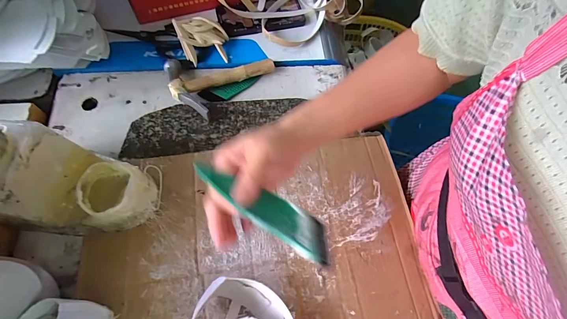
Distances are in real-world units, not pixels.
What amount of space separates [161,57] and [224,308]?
0.432 meters

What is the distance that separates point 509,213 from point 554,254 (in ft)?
0.112

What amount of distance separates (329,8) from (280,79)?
0.180m

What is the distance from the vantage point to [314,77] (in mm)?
568

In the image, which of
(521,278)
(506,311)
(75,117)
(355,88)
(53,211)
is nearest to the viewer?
(521,278)

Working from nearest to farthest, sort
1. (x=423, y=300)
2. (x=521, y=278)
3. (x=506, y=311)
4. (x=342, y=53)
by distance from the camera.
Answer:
1. (x=521, y=278)
2. (x=506, y=311)
3. (x=423, y=300)
4. (x=342, y=53)

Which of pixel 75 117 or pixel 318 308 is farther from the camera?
pixel 75 117

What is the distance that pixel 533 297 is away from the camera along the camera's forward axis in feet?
0.626

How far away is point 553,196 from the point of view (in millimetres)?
180

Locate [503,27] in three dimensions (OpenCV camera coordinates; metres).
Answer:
(0.154, -0.092, 0.216)

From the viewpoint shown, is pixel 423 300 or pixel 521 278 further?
pixel 423 300

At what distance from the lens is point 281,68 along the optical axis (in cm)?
57.2

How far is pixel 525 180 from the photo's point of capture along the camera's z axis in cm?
19.4

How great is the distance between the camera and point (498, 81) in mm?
209

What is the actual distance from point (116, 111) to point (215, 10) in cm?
26.7

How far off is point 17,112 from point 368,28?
4.063ft

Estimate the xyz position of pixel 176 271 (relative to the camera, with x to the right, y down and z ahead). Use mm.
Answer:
(-134, 139, 385)

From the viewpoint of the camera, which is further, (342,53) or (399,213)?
(342,53)

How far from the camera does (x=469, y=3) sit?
24.4 cm

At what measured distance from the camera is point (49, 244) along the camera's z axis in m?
0.413

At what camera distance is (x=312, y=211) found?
16.94 inches

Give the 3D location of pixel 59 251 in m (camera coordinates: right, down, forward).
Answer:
(-0.299, 0.123, 0.412)

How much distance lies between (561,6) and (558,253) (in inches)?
5.44
